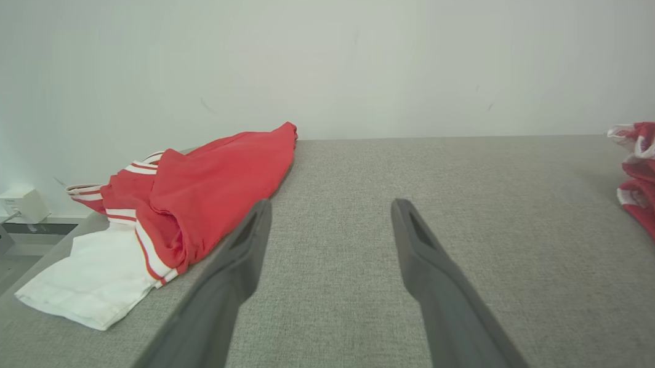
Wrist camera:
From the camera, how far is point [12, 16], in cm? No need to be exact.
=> 57 centimetres
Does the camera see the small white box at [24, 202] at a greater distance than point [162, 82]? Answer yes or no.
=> yes
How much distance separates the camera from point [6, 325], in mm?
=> 214 millimetres
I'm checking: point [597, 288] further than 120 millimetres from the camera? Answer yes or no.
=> yes
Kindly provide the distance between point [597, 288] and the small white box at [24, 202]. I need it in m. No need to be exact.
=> 1.10 metres
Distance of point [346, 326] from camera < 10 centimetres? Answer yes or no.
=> no
